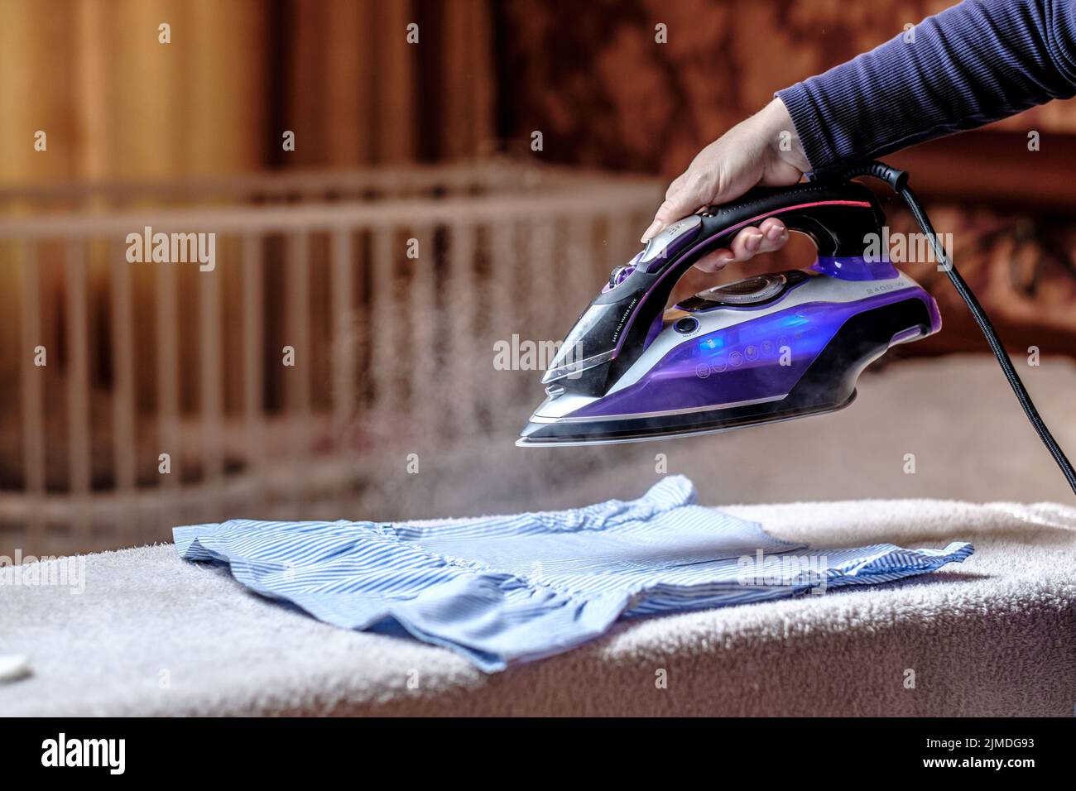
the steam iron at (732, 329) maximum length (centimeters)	28.0
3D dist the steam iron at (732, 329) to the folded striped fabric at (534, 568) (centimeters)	20.8
